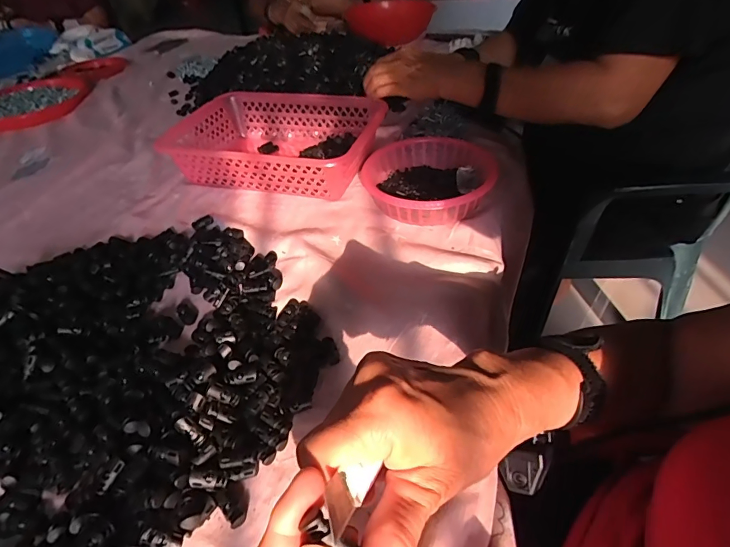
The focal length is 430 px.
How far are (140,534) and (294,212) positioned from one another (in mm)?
404

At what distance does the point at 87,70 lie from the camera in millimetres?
1071

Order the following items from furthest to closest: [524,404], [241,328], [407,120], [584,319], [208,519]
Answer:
[584,319] > [407,120] > [241,328] > [208,519] > [524,404]

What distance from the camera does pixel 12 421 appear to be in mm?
358

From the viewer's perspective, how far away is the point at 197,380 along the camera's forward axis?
368 mm

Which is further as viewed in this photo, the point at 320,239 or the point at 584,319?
the point at 584,319

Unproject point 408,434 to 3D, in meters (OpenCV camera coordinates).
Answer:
(0.019, 0.073, 0.195)

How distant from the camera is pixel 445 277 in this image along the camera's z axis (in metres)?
0.473

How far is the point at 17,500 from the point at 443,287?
1.321 ft

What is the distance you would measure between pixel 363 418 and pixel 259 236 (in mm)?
389

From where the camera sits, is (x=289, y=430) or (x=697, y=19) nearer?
(x=289, y=430)

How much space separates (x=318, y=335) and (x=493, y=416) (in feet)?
0.753

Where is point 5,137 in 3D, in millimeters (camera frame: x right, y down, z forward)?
(-695, -263, 836)

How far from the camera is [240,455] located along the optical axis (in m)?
0.330

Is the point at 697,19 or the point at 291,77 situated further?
the point at 291,77

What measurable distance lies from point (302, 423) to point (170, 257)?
0.284 meters

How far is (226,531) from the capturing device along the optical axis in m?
0.305

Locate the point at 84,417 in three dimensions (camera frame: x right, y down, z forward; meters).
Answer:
(-0.234, 0.120, 0.361)

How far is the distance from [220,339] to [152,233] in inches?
9.82

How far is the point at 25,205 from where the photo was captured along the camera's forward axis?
644 millimetres

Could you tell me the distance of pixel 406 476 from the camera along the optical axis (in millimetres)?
200

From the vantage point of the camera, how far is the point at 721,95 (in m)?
0.596

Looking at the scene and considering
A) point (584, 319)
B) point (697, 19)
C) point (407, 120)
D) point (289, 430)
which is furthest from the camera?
point (584, 319)
